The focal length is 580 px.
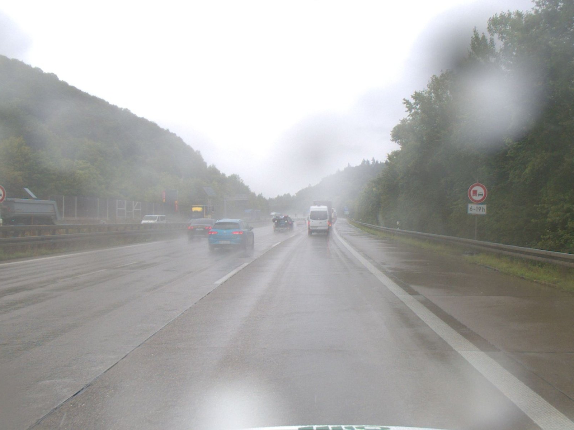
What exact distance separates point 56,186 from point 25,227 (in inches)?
77.5

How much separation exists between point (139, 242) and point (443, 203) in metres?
19.5

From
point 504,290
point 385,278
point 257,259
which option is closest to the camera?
point 385,278

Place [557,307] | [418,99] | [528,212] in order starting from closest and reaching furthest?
1. [557,307]
2. [528,212]
3. [418,99]

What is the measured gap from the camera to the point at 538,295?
21.7m

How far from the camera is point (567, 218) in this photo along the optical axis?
22342mm

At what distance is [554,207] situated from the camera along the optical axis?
22.4 meters

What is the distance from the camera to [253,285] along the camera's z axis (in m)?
13.0

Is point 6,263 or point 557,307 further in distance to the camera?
point 6,263

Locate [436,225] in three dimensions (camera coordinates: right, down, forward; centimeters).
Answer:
(597, 42, 2298)

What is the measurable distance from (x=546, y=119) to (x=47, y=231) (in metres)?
20.3

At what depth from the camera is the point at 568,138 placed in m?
24.5

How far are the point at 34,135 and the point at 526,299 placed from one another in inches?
799

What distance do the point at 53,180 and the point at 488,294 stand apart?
710 inches

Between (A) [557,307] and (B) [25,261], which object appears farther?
(B) [25,261]

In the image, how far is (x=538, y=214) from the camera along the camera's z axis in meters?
25.0

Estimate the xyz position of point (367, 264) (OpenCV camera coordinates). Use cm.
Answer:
(261, 155, 1879)

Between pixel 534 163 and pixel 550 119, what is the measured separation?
2.12 m

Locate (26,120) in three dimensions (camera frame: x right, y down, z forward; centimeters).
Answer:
(-1038, -360, 2360)

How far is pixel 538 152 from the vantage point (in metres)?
24.9

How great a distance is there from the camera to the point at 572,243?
21.6 meters

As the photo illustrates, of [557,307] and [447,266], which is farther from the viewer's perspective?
[447,266]

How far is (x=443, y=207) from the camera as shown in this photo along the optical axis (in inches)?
904
